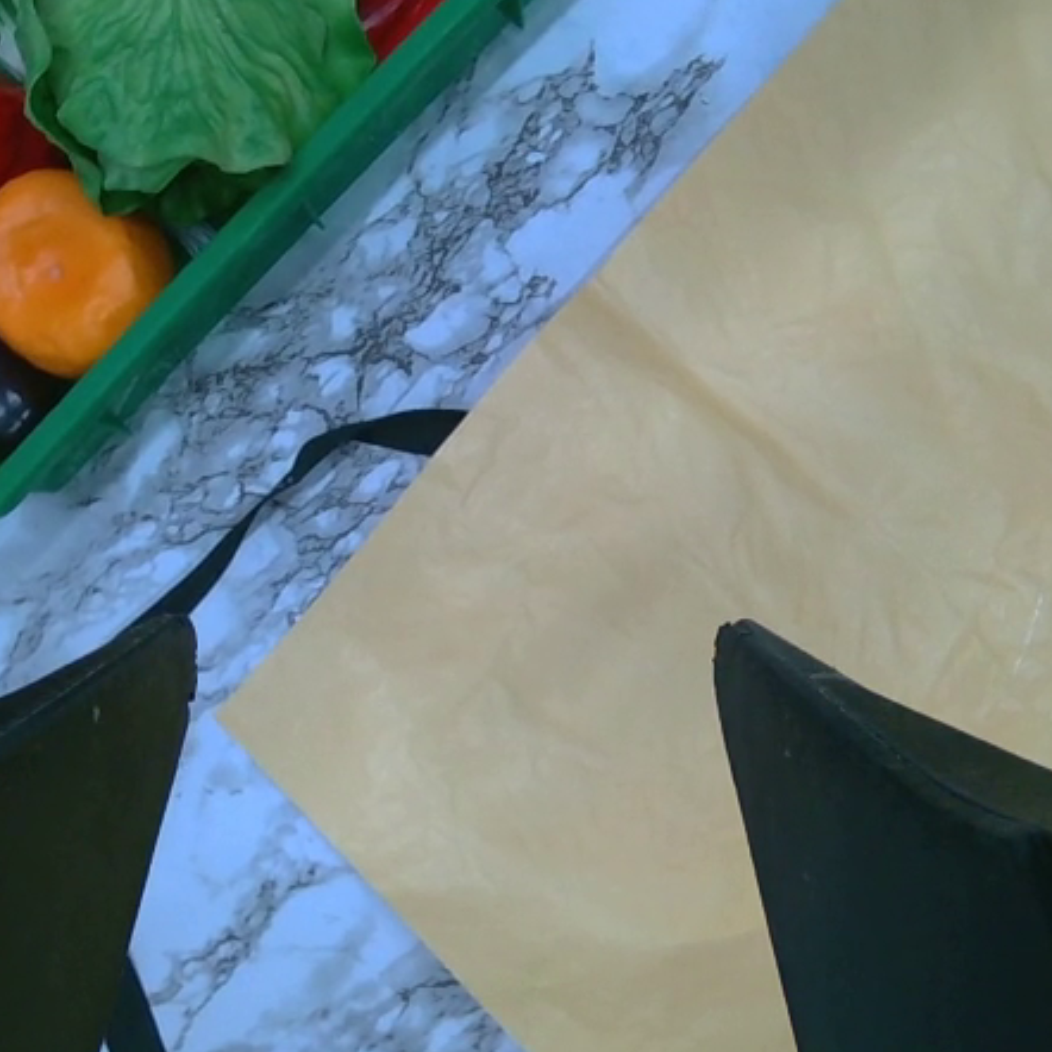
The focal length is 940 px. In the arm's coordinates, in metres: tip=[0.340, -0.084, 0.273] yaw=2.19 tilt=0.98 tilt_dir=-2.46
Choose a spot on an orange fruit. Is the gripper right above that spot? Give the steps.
Orange fruit: at (67, 274)
Going straight down, the gripper lands at: (527, 625)
Offset right in the image: about -0.178 m
Offset up in the image: about 0.138 m
Image right, in the arm's axes = (cos(yaw), sin(yaw)) = (cos(2.19), sin(2.19)) = (-0.580, 0.814)
Image up, in the arm's axes = (-sin(yaw), cos(yaw)) = (-0.814, -0.580)
Move = offset right * image right + offset up * image up = -0.178 * (-0.580, 0.814) + 0.138 * (-0.814, -0.580) = (-0.009, -0.225) m
Target = tip + move = (0.340, -0.084) + (-0.009, -0.225) = (0.331, -0.309) m
Distance to move = sqrt((-0.009)^2 + (-0.225)^2) = 0.225 m
Lined up (within 0.02 m)? 0.225 >= 0.02, so no
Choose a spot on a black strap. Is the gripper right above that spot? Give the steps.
Black strap: at (417, 429)
Going straight down, the gripper lands at: (527, 625)
Offset right in the image: about -0.048 m
Offset up in the image: about 0.086 m
Image right, in the arm's axes = (cos(yaw), sin(yaw)) = (cos(2.19), sin(2.19)) = (-0.580, 0.814)
Image up, in the arm's axes = (-sin(yaw), cos(yaw)) = (-0.814, -0.580)
Move = offset right * image right + offset up * image up = -0.048 * (-0.580, 0.814) + 0.086 * (-0.814, -0.580) = (-0.042, -0.089) m
Target = tip + move = (0.340, -0.084) + (-0.042, -0.089) = (0.298, -0.173) m
Distance to move = sqrt((-0.042)^2 + (-0.089)^2) = 0.098 m
Lined up (within 0.02 m)? 0.098 >= 0.02, so no
